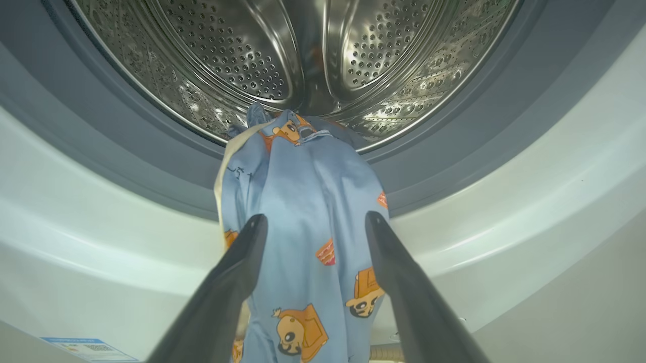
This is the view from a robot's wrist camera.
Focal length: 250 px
Operator: how far the grey rubber gasket seen at 126,166 from the spot at 513,194
(in centimetres) Round it. Leave out the unit.
Robot: 27
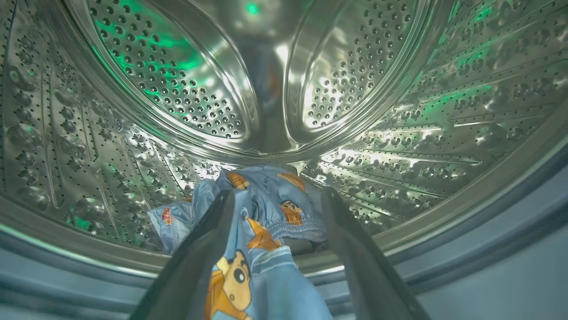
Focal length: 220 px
Operator: how far the spot at 400,247 from the spot at 86,276
(in centimetres) Round it. Leave out the unit.
Robot: 22
